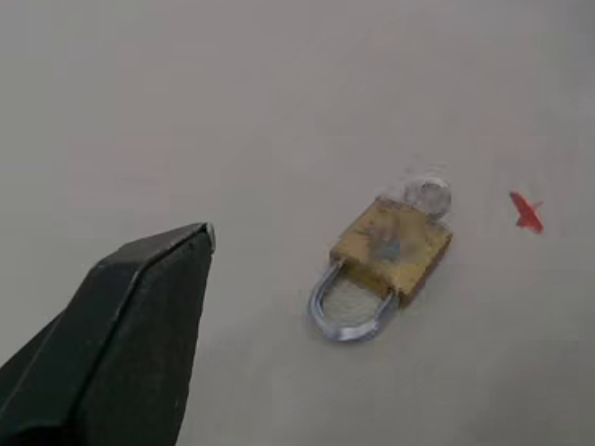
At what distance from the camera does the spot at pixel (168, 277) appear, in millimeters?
84
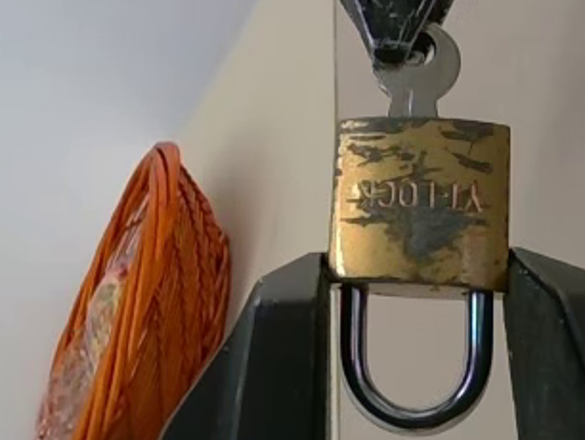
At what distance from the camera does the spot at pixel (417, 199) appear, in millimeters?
93
